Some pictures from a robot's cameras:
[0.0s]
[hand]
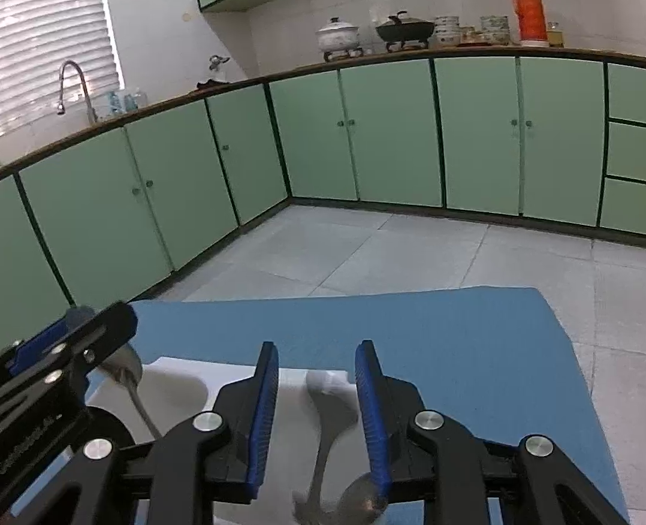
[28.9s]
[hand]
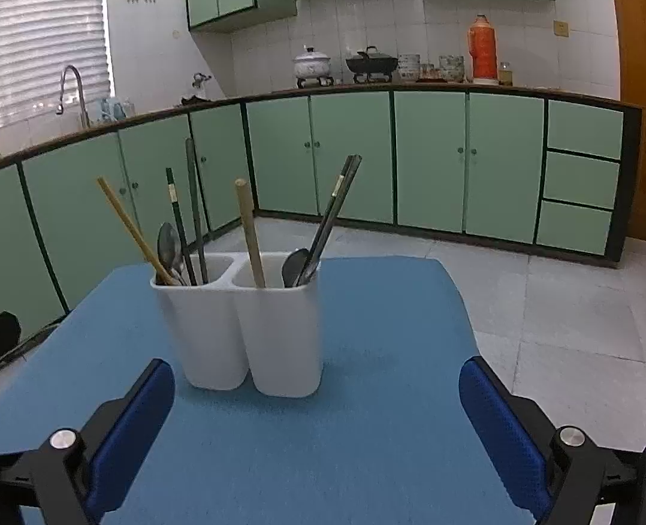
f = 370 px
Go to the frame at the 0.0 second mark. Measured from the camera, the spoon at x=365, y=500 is 0.3 ft away.
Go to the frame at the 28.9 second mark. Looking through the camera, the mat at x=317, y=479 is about 0.8 ft away.
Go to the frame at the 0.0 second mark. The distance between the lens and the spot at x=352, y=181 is 6.2 ft.
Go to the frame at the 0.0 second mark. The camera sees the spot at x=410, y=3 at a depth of 5.4 ft.
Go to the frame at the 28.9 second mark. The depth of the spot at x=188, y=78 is 7.4 ft.
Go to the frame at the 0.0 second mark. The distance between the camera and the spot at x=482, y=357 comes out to 1.0 ft.
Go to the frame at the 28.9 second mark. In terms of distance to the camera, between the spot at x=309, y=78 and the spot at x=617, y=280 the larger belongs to the spot at x=309, y=78.
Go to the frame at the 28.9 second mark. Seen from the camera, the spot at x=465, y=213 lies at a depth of 5.5 ft.
